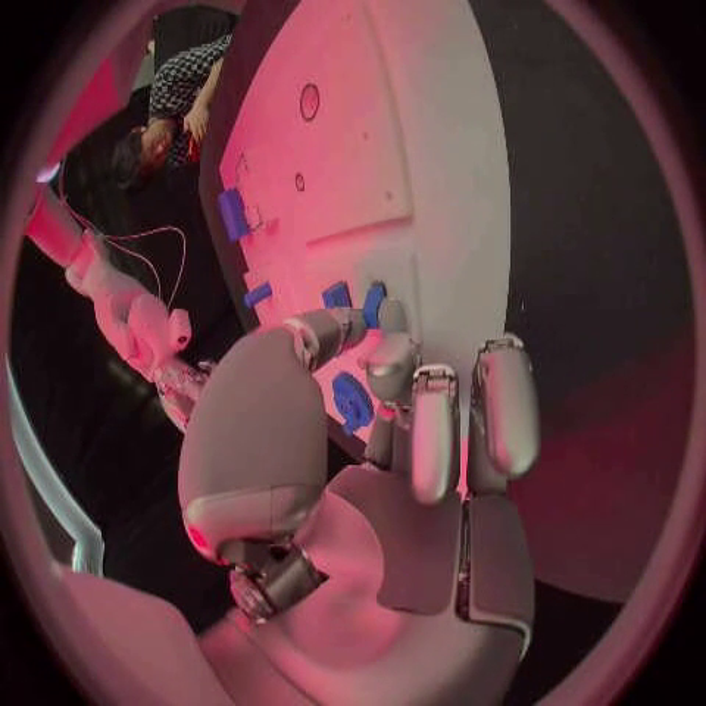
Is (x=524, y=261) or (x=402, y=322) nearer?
(x=524, y=261)

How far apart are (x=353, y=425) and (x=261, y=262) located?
0.230 metres

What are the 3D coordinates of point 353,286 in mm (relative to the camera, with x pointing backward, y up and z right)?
(-146, 40, -1)

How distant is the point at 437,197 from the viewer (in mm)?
86

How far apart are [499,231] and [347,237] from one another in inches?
3.90

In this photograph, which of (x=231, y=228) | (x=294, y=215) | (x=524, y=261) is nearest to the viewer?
(x=524, y=261)

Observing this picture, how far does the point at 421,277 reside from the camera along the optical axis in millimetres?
113

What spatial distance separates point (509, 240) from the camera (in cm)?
7.2

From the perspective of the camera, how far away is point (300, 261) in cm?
18.8

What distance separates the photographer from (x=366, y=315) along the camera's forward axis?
0.122m

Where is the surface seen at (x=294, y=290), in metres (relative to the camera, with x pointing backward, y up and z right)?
(-0.223, 0.059, -0.071)

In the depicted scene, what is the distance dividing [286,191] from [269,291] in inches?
4.91

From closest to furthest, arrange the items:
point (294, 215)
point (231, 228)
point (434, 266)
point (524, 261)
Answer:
point (524, 261), point (434, 266), point (294, 215), point (231, 228)

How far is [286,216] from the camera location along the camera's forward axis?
0.558ft

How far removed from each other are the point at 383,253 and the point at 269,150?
0.466ft

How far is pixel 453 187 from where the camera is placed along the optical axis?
78 millimetres

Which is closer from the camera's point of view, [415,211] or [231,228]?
[415,211]

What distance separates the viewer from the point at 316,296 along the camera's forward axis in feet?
0.631

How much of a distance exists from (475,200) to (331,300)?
0.106m

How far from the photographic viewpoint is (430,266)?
106mm

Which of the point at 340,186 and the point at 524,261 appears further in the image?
the point at 340,186

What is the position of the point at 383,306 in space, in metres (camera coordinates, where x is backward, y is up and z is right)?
(-0.120, 0.023, 0.017)

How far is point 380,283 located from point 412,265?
2.4 centimetres
